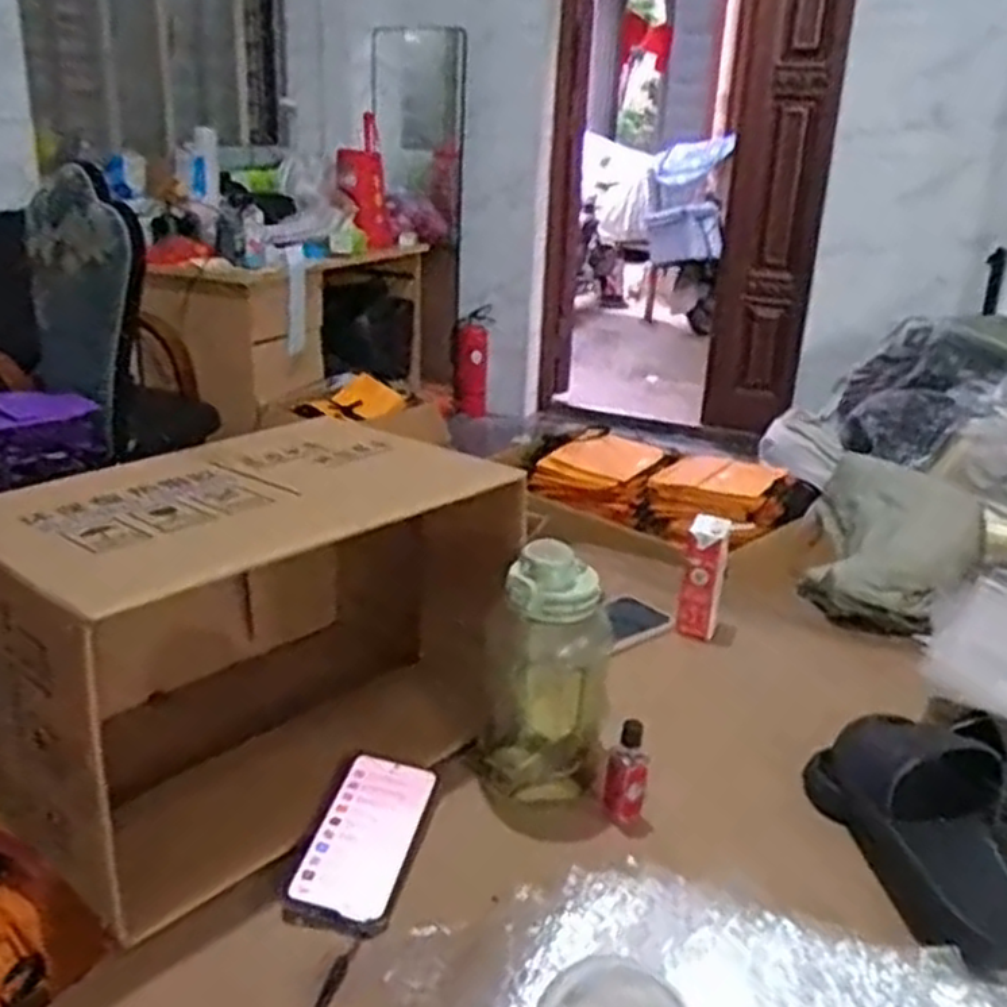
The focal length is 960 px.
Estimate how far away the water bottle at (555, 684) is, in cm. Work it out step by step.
Opposite edges: (548, 537), (545, 801)
Physical size across the view ≈ 22.5 cm
Size in pixels = √((548 − 545)² + (801 − 537)²) = 264 px
Distance = focal length × physical size / size in pixels = 960 × 22.5 / 264 = 81.8 cm
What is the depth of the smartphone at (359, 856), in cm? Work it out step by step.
Opposite edges: (394, 760), (326, 928)
Physical size across the view ≈ 14.3 cm
Size in pixels = √((394 − 326)² + (928 − 760)²) = 181 px
Distance = focal length × physical size / size in pixels = 960 × 14.3 / 181 = 75.8 cm
